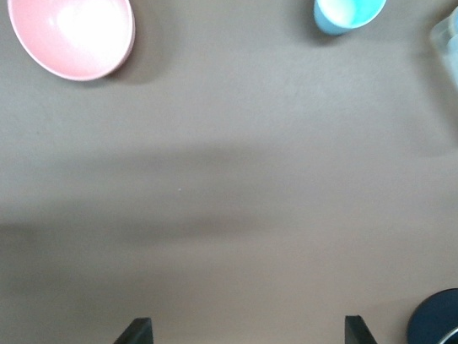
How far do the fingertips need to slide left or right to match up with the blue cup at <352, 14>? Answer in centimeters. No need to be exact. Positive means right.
+11

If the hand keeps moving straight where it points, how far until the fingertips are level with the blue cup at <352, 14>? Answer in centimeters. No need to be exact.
27

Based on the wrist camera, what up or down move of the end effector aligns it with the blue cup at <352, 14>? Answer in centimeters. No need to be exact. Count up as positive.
+26

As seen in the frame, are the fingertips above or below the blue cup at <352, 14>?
below

